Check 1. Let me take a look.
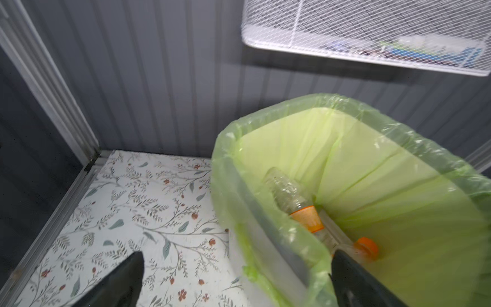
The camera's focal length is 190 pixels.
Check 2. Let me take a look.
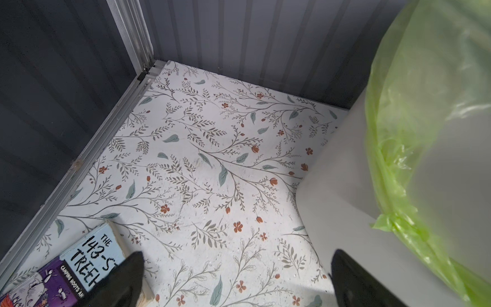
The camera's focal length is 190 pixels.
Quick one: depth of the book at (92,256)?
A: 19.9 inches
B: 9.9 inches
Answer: B: 9.9 inches
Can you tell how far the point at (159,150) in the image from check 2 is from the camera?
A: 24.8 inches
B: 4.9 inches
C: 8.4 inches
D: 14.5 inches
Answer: D: 14.5 inches
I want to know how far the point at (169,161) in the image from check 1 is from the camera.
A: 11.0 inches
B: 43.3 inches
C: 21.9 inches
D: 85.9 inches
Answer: C: 21.9 inches
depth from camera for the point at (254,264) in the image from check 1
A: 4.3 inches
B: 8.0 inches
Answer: B: 8.0 inches
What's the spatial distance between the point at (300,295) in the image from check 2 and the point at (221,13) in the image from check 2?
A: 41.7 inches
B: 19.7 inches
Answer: B: 19.7 inches
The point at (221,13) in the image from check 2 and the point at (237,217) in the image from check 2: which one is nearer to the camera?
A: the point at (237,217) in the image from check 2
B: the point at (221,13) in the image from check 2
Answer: A: the point at (237,217) in the image from check 2
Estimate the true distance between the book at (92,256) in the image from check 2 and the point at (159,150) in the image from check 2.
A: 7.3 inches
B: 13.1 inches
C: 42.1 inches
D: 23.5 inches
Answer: A: 7.3 inches
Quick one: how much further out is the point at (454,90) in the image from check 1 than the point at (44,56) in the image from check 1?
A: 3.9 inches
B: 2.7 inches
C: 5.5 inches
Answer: A: 3.9 inches
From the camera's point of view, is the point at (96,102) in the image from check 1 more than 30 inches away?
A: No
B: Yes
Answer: A: No
